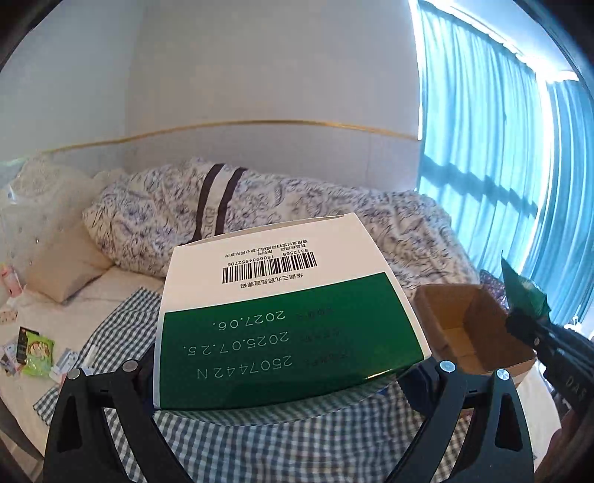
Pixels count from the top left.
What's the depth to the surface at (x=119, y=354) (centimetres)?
39.5 centimetres
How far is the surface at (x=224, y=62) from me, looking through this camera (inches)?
39.6 inches
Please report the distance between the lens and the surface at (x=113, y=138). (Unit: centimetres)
113.1 centimetres
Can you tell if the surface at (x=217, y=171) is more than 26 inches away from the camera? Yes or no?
yes
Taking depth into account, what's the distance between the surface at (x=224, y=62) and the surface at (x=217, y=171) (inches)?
34.0 inches
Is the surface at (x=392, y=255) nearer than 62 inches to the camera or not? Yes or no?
yes
